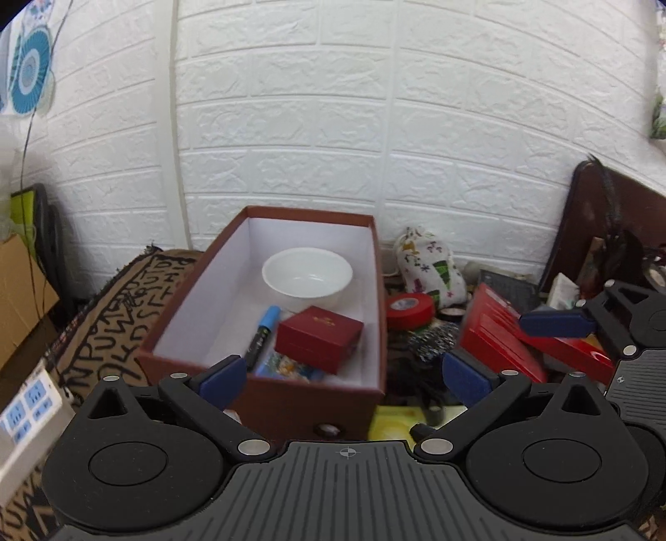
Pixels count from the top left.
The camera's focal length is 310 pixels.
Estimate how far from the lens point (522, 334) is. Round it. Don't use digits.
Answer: twenty-seven centimetres
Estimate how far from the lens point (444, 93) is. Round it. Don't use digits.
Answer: thirty-five centimetres
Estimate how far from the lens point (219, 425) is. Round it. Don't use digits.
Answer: seven centimetres
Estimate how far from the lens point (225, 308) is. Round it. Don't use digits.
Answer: thirty-seven centimetres
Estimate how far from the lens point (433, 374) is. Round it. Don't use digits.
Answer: twenty-seven centimetres
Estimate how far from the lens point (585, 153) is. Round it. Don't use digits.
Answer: thirty-seven centimetres
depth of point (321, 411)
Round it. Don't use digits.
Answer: twenty-one centimetres
